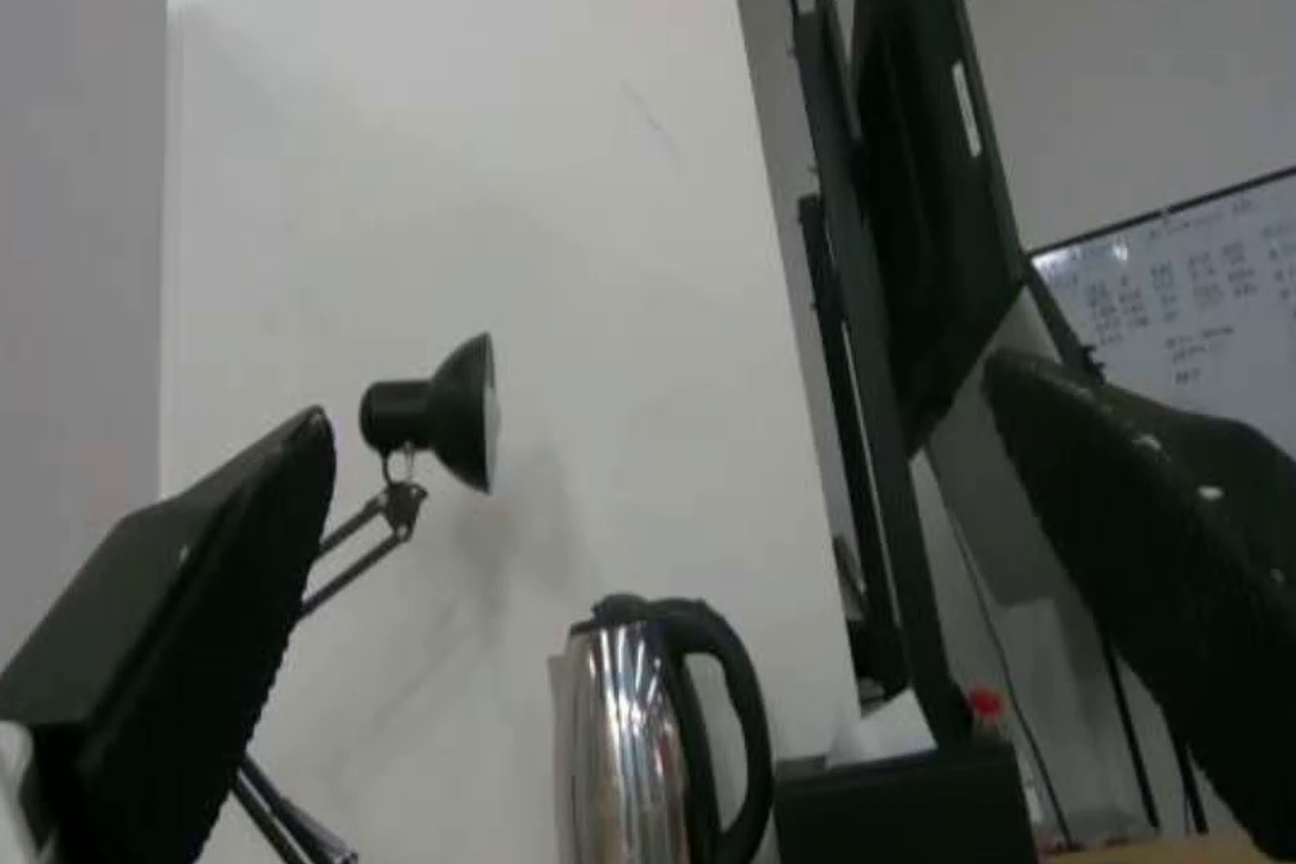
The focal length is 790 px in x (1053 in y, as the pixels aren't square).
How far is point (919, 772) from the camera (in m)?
0.703
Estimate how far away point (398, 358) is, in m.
0.991
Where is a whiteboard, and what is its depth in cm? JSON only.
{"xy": [1211, 305], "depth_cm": 240.7}
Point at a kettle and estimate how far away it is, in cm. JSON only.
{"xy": [640, 834], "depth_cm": 69.5}
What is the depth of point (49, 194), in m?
0.965
